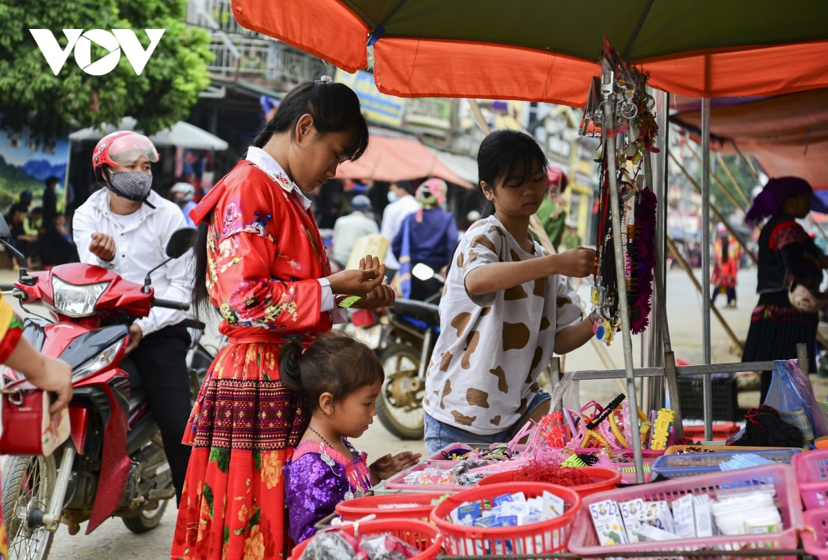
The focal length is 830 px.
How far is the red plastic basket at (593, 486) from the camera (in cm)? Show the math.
Edge pixels: (481, 479), (619, 482)
Actual size ≈ 32.3 cm
Size in pixels = √((619 - 481)² + (482 - 479)²) = 138 px
Distance = focal length · actual size / size in pixels = 830 · 32.3 / 138 = 194.3 cm
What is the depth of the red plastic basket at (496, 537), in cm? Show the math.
Edge pixels: (430, 514), (579, 511)
Actual size ≈ 27.2 cm
Size in pixels = √((579 - 430)² + (514 - 511)²) = 149 px
Distance = focal length · actual size / size in pixels = 830 · 27.2 / 149 = 151.5 cm
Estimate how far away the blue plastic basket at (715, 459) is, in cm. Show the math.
Edge pixels: (650, 468), (792, 457)
Actual size ≈ 35.8 cm
Size in pixels = √((792 - 650)² + (468 - 457)²) = 142 px
Distance = focal length · actual size / size in pixels = 830 · 35.8 / 142 = 209.3 cm
